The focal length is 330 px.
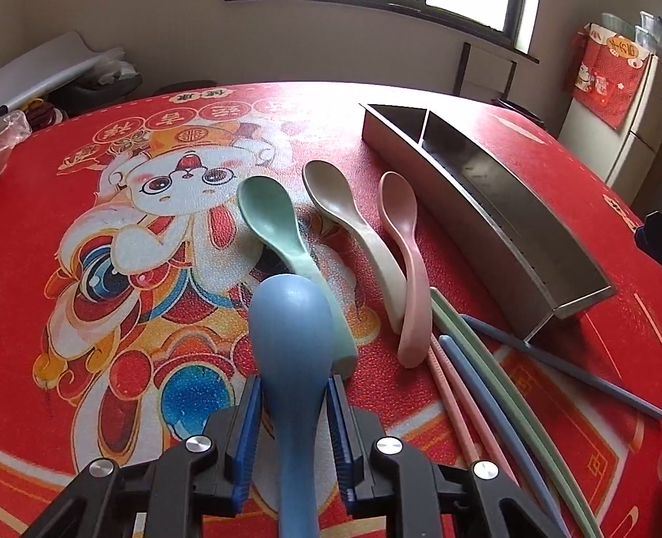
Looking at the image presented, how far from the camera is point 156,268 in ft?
0.584

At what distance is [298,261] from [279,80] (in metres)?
1.180

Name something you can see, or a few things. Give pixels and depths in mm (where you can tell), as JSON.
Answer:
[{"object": "steel two-compartment utensil tray", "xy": [507, 202], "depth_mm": 262}, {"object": "fridge", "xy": [638, 104]}, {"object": "blue spoon", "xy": [291, 365], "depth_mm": 110}]

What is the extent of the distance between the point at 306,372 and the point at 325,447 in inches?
1.58

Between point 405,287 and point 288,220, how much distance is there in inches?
3.32

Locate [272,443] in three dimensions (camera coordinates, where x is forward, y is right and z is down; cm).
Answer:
(12.0, -2.3, 7.2)

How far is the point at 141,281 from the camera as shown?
169mm

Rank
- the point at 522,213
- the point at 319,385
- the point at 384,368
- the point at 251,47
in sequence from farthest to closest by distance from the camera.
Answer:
the point at 251,47
the point at 522,213
the point at 384,368
the point at 319,385

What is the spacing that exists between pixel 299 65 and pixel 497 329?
1227mm

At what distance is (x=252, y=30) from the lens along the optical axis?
0.918 m

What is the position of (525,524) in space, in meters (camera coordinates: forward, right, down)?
(0.046, 0.046, 0.054)

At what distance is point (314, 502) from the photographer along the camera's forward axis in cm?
9.3

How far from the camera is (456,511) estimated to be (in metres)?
0.059

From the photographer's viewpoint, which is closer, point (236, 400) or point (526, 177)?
point (236, 400)

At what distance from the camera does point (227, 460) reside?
6.8 centimetres

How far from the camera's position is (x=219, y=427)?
0.266 feet

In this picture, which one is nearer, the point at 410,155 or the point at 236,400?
the point at 236,400

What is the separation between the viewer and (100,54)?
67.1 cm
